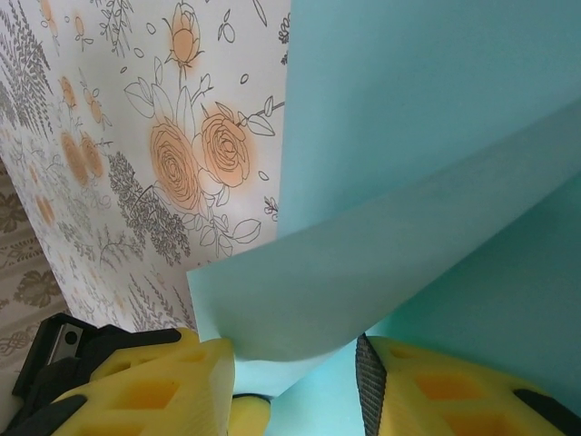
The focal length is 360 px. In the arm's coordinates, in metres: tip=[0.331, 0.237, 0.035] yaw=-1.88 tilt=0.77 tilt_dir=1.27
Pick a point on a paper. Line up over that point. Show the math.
Paper: pixel (293, 299)
Going straight down, the gripper lands at: (303, 348)
Gap right in the image ~ -0.003 m
Gap up in the image ~ 0.015 m
Image right, in the arm's axes = (cos(yaw), sin(yaw)) = (cos(-1.88), sin(-1.88)) = (-0.304, -0.953)
Image up, in the arm's axes = (-sin(yaw), cos(yaw)) = (0.953, -0.304)
Move = gap right * image right + gap up * image up = -0.003 * (-0.304, -0.953) + 0.015 * (0.953, -0.304) = (0.015, -0.002) m
New position = tip + move = (0.331, 0.237) + (0.015, -0.002) = (0.346, 0.235) m
Length of the move = sqrt(0.015**2 + (-0.002)**2) = 0.015 m
Lined up to begin with (within 0.02 m)? 0.015 < 0.02, so yes
